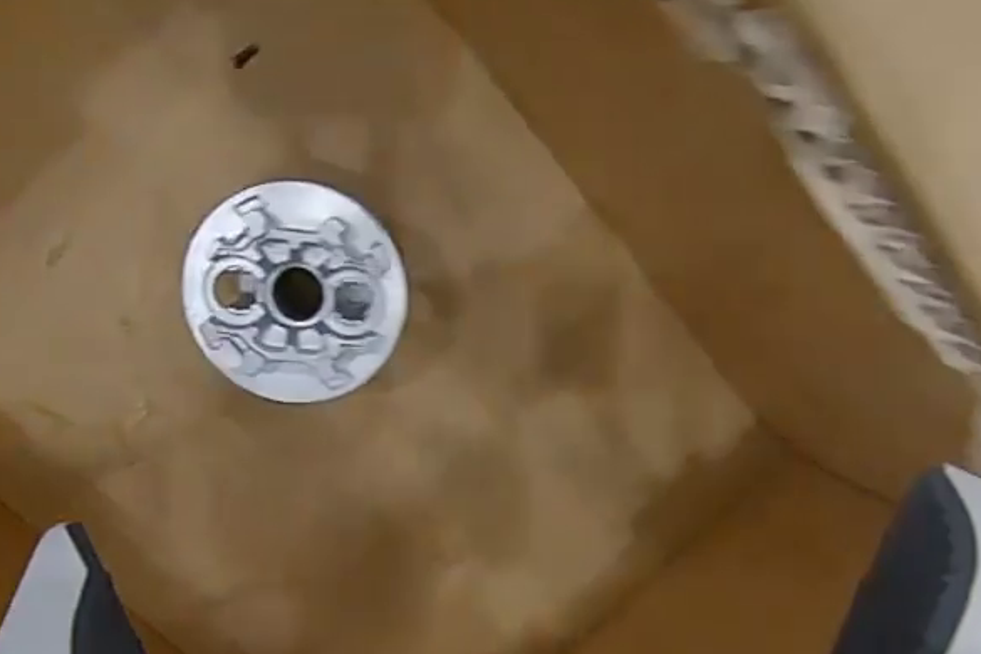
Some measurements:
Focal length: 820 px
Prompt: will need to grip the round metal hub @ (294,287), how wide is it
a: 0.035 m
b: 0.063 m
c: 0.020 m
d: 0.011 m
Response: b

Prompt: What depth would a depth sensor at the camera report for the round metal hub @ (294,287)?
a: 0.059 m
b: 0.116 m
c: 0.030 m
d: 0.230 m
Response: d

